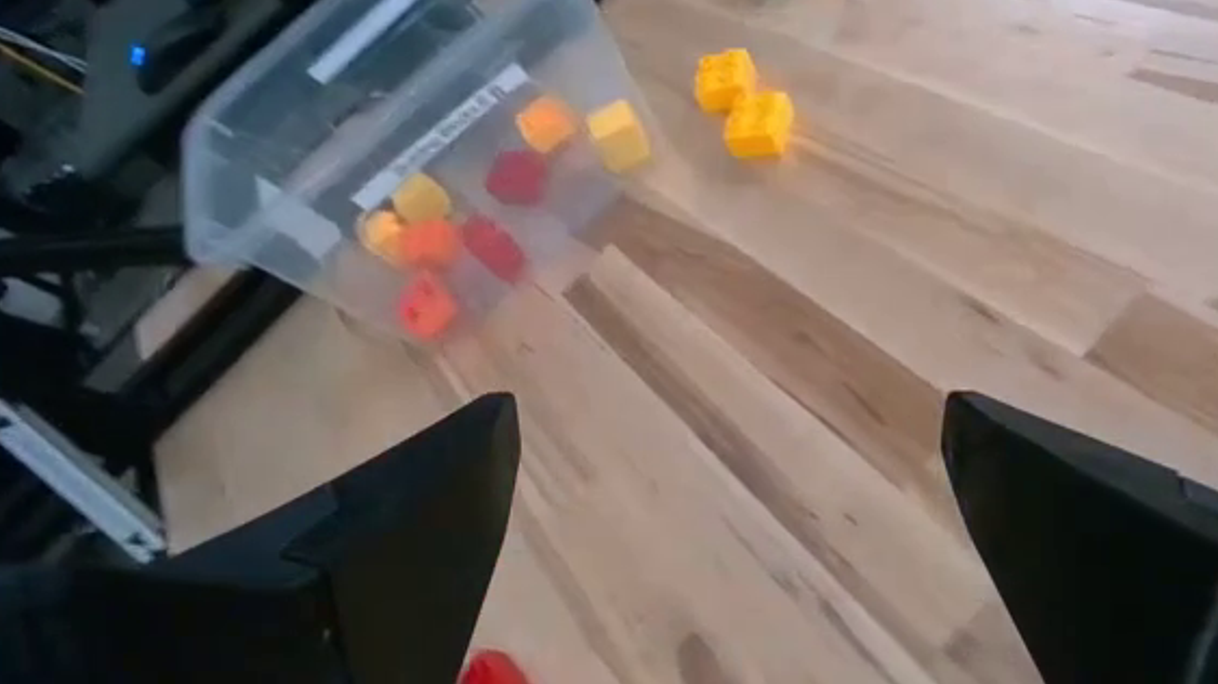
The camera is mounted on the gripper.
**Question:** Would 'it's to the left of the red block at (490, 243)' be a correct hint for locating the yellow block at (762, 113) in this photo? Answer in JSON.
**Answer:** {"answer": "no"}

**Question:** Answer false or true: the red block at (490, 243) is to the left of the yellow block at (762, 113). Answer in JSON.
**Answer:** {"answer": "true"}

